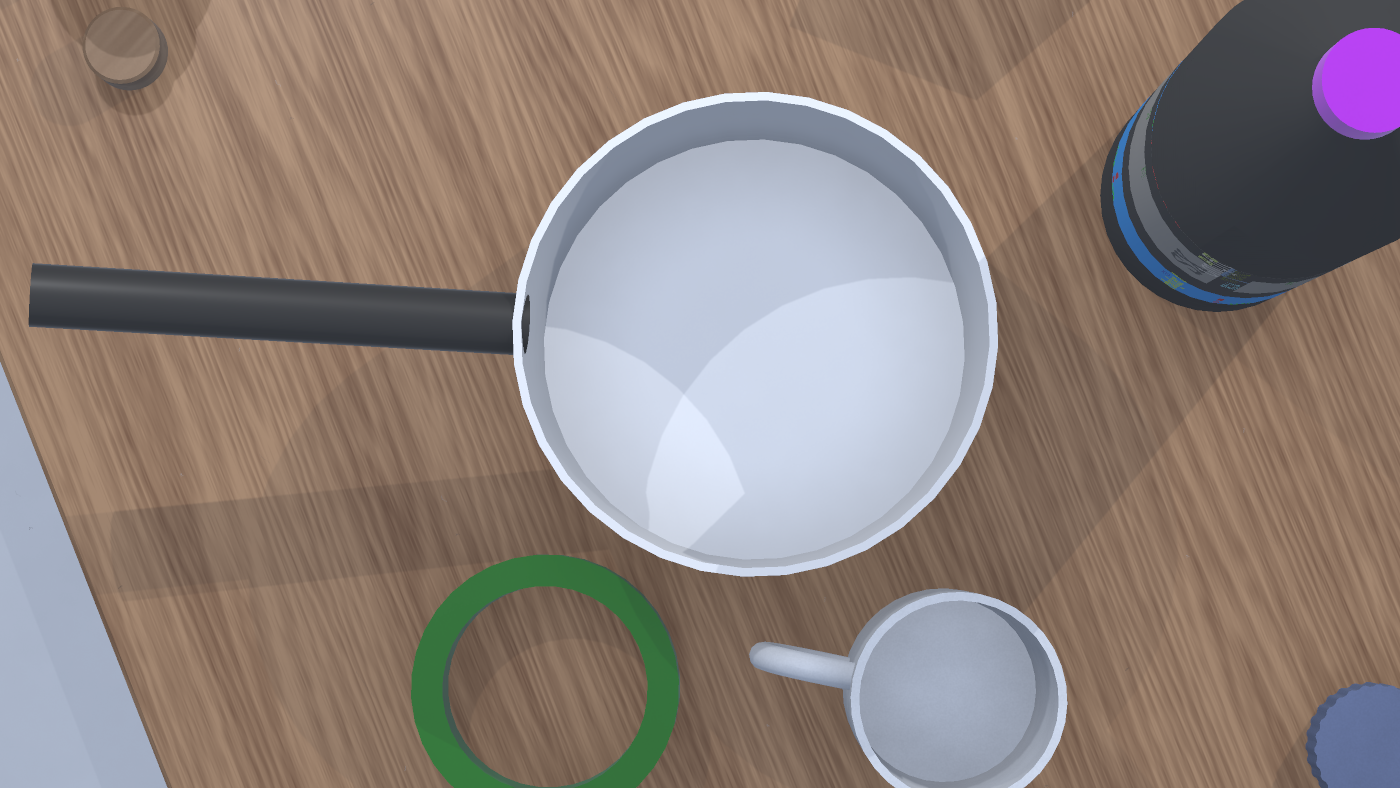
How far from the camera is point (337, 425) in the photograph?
1.243m

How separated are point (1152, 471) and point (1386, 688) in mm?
118

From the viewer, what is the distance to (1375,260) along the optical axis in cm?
124.1

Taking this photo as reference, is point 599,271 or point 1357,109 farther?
point 599,271

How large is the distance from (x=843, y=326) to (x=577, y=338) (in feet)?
0.330

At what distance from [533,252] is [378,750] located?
21.3 centimetres

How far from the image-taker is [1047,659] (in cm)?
115.2

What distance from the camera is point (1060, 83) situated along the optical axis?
1.246 metres

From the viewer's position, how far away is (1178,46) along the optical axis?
124.6 centimetres

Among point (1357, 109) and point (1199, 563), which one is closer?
point (1357, 109)

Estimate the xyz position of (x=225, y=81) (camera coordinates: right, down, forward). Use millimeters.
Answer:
(-181, -119, 1250)

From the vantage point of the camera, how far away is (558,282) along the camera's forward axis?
4.070 feet

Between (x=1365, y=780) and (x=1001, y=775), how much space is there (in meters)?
0.139

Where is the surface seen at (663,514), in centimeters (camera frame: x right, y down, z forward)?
(-1.4, 4.5, 123.6)

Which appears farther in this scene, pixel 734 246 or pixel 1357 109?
pixel 734 246

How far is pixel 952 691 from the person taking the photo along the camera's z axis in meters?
1.232

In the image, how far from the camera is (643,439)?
48.72 inches
